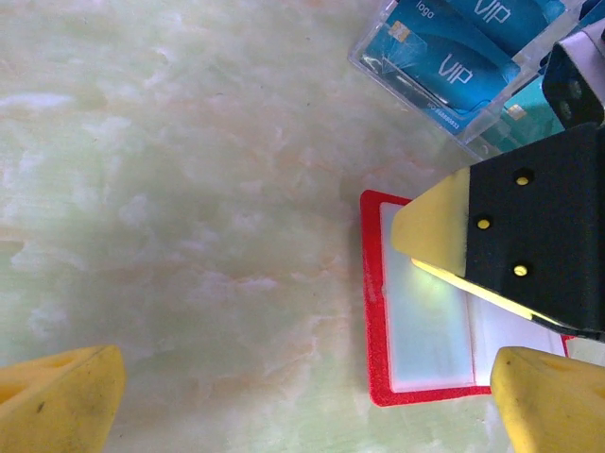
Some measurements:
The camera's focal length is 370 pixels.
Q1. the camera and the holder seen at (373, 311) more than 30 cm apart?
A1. No.

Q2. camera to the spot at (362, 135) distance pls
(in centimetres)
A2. 22.5 cm.

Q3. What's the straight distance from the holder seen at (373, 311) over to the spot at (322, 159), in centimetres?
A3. 8.7 cm.

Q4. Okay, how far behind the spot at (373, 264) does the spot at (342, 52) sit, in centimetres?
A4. 4.5 cm.

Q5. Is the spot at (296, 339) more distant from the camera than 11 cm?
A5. Yes.

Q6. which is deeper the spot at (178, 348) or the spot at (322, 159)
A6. The spot at (322, 159).

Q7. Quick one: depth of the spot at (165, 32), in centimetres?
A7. 19.0 cm.

